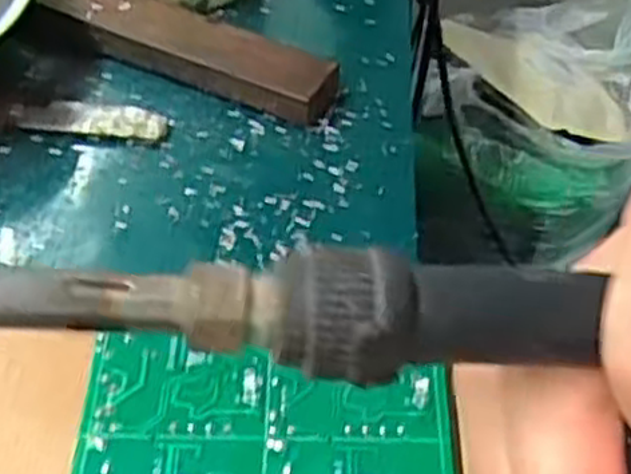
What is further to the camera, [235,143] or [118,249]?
[235,143]

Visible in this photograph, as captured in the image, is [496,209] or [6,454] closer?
[6,454]

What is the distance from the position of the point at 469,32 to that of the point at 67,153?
515 millimetres

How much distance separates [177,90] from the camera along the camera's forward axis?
41.6 centimetres

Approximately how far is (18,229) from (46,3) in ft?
0.410

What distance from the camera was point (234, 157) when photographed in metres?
0.387

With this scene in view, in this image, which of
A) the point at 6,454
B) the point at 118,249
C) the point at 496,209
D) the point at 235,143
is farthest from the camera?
the point at 496,209

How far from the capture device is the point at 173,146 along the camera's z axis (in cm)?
39.1

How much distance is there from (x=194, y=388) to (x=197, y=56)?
7.03 inches

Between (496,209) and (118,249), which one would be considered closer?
(118,249)

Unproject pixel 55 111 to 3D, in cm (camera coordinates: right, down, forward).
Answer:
(-10.7, -5.1, 39.9)

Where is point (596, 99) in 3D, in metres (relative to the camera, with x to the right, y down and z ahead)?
(0.261, -0.126, 0.857)

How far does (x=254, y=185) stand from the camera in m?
0.373

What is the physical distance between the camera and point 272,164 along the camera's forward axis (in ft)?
1.250

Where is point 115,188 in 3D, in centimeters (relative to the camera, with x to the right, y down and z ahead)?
(-7.8, -1.8, 37.3)

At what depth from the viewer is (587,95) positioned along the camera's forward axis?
2.782ft

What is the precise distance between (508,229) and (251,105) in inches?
13.76

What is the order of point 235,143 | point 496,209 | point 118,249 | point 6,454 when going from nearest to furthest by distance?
point 6,454 < point 118,249 < point 235,143 < point 496,209

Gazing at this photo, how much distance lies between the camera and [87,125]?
0.396m

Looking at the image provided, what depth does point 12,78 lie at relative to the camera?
41.7cm

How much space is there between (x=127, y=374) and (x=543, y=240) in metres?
0.494

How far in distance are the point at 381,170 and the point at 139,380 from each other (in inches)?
5.91

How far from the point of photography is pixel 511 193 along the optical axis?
69.6 centimetres
